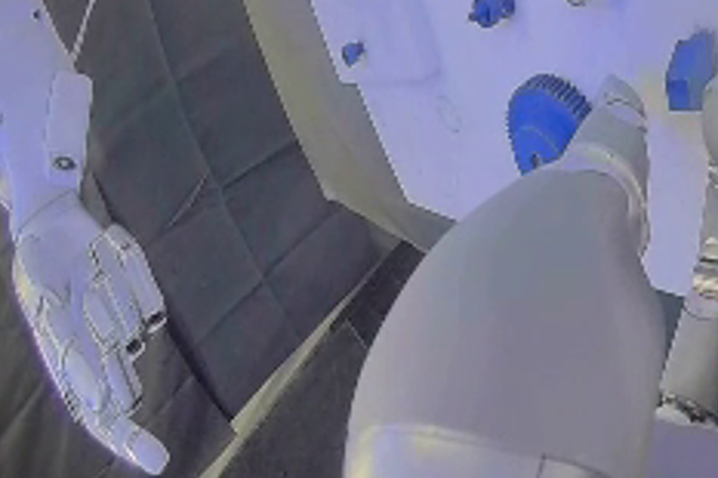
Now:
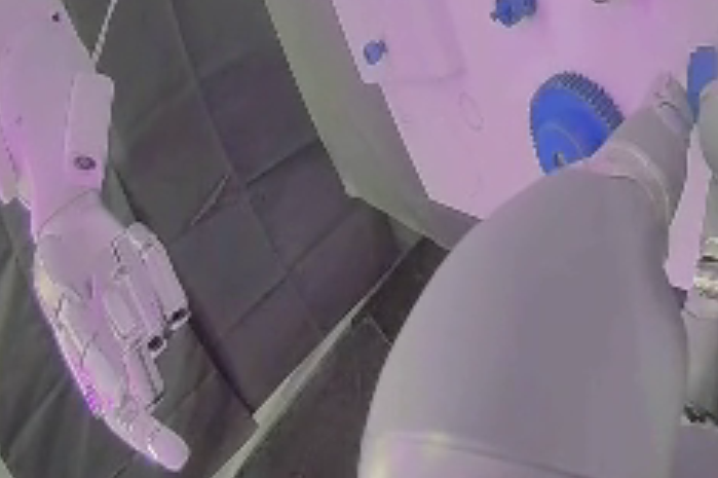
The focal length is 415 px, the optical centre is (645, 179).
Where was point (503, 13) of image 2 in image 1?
[481, 15]
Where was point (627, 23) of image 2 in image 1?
[603, 26]
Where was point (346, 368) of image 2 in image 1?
[325, 374]
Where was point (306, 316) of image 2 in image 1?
[284, 321]
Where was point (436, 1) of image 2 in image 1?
[414, 3]
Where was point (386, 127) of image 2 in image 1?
[364, 130]
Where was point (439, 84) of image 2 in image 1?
[417, 86]
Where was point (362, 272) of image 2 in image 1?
[340, 277]
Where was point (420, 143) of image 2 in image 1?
[398, 145]
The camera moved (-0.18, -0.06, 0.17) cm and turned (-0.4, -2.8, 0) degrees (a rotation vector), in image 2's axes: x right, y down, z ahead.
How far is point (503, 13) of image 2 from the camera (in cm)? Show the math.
Same point in image 1: (481, 15)
Lens distortion: too large to triangulate
Estimated depth ≈ 17.3 cm
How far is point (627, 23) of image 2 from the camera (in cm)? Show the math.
Same point in image 1: (603, 26)
Lens distortion: too large to triangulate
Estimated depth ≈ 16.1 cm
